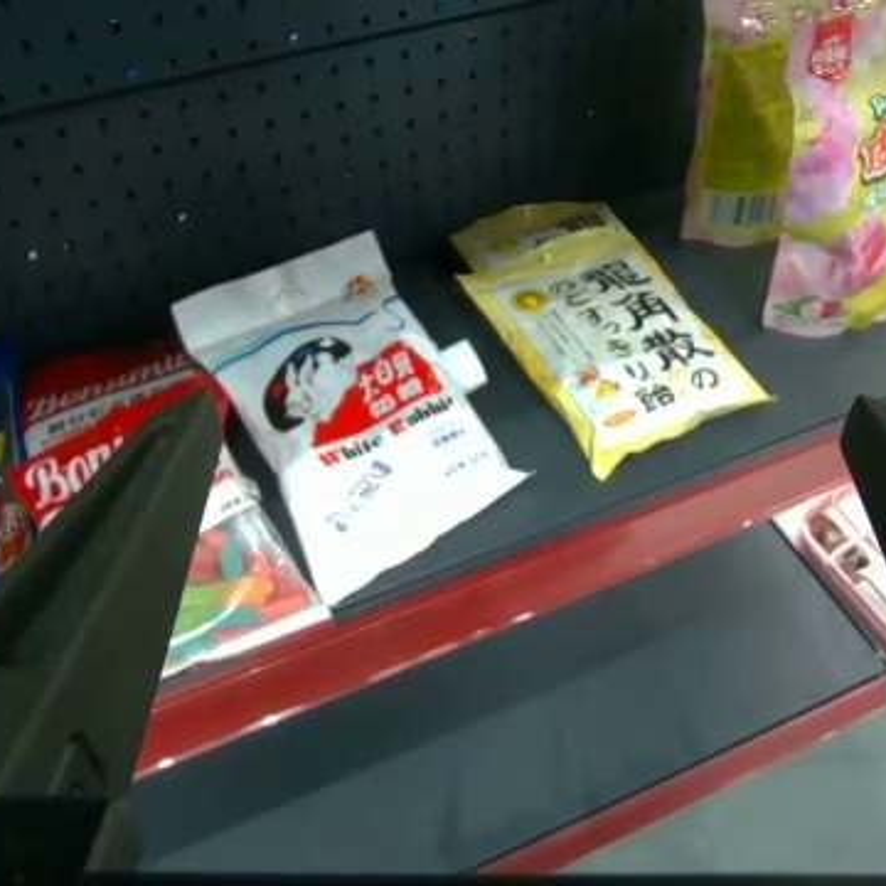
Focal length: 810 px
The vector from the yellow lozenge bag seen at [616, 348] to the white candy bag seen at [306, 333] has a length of 19.6 centimeters.
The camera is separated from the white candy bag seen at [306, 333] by 50.2 centimeters.
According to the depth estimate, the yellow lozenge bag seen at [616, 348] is 52.1 centimeters from the camera.
